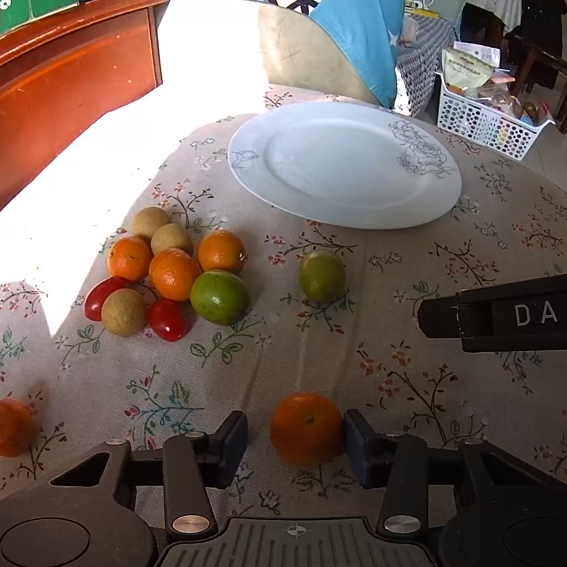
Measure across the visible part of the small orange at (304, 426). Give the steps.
Actual size ~ 3.1 cm
Edges: (304, 392), (306, 466)
Size in the image = sqrt((306 - 304)**2 + (466 - 392)**2) = 74 px
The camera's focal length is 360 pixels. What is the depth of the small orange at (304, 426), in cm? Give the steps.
Distance = focal length * actual size / size in the image = 360 * 3.1 / 74 = 15.1 cm
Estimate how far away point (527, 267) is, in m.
0.245
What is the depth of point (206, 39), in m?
0.345
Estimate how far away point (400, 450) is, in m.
0.094
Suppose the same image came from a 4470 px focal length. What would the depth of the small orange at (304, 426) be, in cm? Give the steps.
Distance = focal length * actual size / size in the image = 4470 * 3.1 / 74 = 187.3 cm
